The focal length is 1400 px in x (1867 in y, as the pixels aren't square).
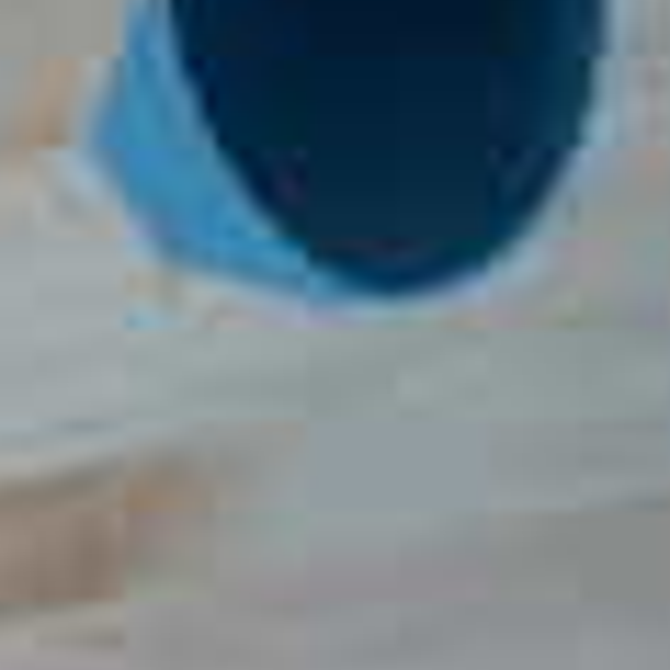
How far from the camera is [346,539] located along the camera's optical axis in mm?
424

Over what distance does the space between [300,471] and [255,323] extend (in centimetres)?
3.9

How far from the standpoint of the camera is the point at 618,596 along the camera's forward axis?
16.68 inches

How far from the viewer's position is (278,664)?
443 millimetres

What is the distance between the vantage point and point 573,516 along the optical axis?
0.414 m

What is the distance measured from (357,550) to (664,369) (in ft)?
0.331

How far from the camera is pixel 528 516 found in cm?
41.5

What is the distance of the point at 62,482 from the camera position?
42.4 cm

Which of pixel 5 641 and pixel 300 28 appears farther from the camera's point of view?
pixel 5 641

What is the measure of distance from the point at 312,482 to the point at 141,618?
0.213 feet

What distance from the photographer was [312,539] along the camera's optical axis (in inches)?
16.71

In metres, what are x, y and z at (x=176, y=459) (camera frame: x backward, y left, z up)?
(-0.417, 0.046, -0.027)

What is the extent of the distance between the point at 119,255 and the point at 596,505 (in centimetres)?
14.7

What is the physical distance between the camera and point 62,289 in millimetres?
399

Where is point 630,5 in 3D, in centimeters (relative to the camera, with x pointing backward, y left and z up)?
(-35.3, -7.6, 6.3)

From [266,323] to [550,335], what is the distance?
80mm

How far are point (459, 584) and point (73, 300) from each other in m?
0.130

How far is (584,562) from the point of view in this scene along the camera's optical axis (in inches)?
16.53

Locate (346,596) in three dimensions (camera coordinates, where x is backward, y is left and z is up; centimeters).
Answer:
(-43.1, -0.4, -5.9)
